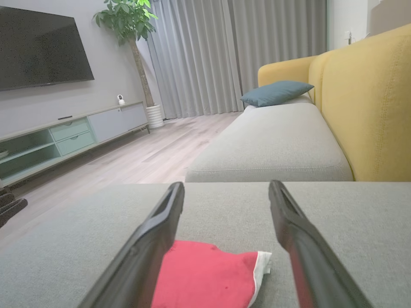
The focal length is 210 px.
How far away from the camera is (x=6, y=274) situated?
1.266 feet

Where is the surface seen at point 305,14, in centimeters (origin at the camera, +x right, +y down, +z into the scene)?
(147.0, -206.1, 309.4)

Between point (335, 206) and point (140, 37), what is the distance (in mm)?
3871

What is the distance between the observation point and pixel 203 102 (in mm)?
4139

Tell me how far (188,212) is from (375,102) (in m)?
0.509

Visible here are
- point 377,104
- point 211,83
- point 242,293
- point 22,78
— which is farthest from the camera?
point 211,83

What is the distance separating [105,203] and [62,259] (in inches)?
7.78

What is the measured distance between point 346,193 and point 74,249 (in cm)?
53.2

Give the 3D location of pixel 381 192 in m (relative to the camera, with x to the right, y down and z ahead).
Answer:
(0.337, 0.072, 0.367)

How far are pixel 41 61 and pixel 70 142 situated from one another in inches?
34.86

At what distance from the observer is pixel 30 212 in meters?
1.537

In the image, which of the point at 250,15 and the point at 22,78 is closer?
the point at 22,78

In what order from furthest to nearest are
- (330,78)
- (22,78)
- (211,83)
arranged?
1. (211,83)
2. (22,78)
3. (330,78)

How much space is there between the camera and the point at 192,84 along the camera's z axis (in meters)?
4.101

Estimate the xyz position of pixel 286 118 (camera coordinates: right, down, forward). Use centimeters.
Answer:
(43.0, -19.0, 110.1)

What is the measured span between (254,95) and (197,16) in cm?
259.8

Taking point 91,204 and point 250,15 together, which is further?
point 250,15

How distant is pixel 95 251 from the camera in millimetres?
379

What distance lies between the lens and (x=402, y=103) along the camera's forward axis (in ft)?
1.396

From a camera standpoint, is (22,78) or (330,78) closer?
(330,78)

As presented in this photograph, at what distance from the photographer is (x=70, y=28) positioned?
8.664 feet

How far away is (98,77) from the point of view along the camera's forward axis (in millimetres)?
3067

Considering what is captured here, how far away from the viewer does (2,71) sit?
1.993 m
